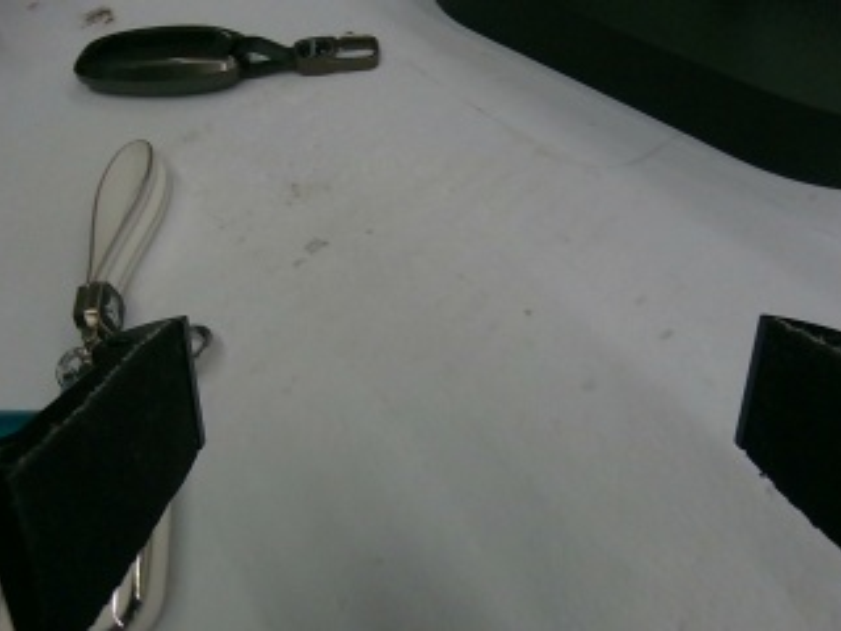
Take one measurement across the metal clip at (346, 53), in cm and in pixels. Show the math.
Actual size ≈ 3.9 cm
Edges: (296, 57), (377, 52)
Apparent size = √((377 - 296)² + (57 - 52)²) = 81 px
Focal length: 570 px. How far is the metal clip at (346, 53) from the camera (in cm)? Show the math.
Depth = focal length · actual size / apparent size = 570 · 3.9 / 81 = 27.4 cm
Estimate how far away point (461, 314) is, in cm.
19.4
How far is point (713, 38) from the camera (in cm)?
26.6
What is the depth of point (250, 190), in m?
0.237
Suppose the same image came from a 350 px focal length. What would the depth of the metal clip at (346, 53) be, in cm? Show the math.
Depth = focal length · actual size / apparent size = 350 · 3.9 / 81 = 16.9 cm
